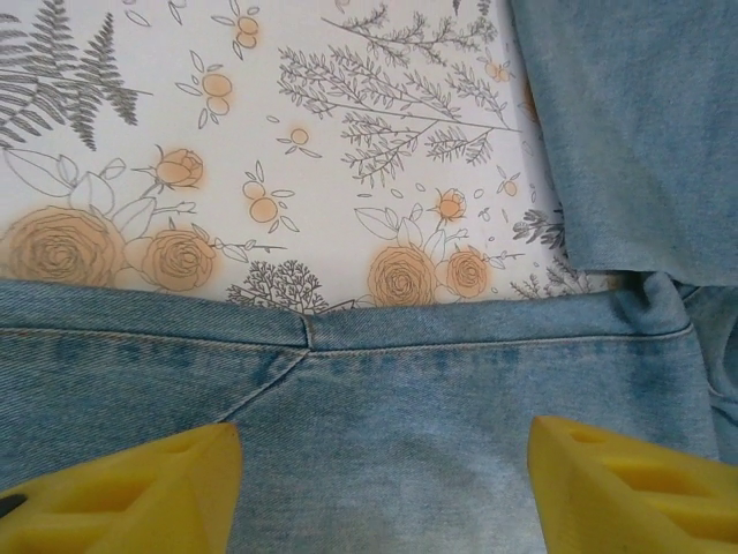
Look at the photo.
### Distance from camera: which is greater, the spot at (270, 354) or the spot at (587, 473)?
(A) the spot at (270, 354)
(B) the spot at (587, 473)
(A)

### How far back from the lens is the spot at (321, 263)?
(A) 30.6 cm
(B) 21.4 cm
(B)

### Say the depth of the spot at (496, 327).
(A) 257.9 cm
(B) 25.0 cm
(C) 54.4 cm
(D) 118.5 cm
(B)

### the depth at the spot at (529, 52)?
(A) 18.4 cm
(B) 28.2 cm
(B)

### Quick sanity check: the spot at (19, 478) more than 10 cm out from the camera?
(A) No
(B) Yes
(B)

